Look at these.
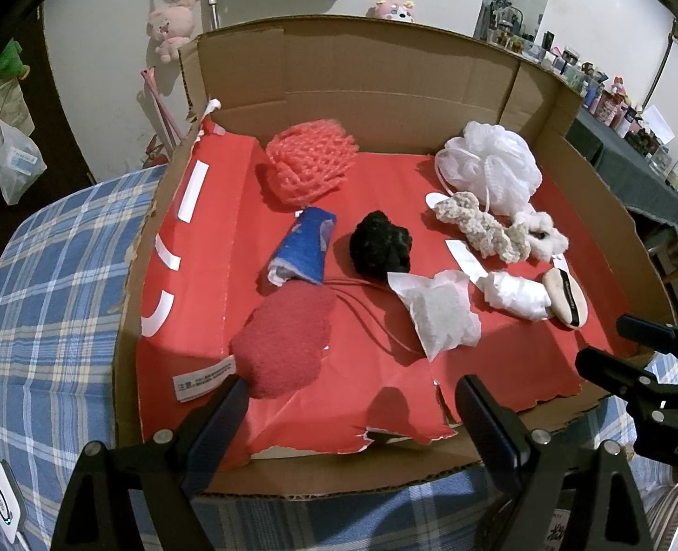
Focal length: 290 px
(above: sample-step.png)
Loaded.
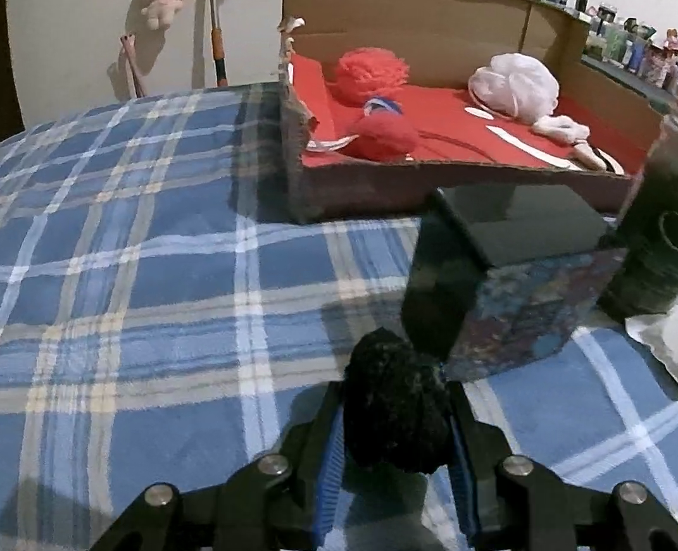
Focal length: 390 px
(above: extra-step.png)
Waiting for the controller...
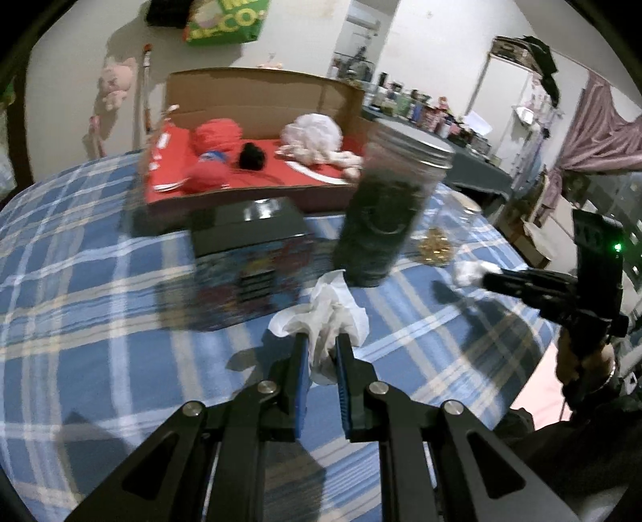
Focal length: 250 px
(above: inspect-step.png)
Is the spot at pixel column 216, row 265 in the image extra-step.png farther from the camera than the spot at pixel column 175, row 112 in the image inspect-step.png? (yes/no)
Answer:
no
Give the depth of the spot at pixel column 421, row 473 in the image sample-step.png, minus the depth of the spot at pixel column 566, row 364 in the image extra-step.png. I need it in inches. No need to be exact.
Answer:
-2 in
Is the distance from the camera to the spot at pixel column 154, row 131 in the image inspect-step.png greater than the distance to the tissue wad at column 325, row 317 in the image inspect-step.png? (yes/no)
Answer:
yes
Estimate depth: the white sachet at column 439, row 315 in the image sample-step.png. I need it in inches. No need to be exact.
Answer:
6 in
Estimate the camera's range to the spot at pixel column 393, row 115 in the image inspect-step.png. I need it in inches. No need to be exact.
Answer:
44 in
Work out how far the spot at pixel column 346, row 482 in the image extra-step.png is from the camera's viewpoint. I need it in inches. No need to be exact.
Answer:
4 in
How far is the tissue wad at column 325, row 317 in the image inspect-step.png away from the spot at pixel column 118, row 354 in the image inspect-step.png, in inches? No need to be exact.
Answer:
5 in
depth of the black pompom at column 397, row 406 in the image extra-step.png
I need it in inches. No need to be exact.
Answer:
4 in
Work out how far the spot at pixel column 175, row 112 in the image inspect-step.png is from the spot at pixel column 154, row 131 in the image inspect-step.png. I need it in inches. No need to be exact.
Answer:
5 in
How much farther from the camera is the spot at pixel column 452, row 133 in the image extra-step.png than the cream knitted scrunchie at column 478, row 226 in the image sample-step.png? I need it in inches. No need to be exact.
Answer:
4 in
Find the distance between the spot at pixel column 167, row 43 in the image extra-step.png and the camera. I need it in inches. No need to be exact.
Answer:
40 in
